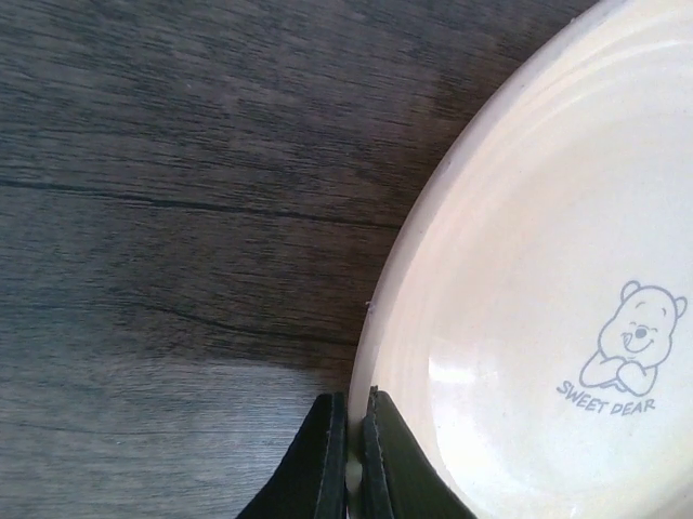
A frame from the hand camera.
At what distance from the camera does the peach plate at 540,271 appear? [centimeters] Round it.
roughly 11 centimeters
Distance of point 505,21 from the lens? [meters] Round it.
roughly 0.10 meters
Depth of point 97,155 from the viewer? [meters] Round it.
roughly 0.08 meters
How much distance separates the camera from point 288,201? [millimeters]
roughly 93 millimeters
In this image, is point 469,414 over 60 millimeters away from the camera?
yes
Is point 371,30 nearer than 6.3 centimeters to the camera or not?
no
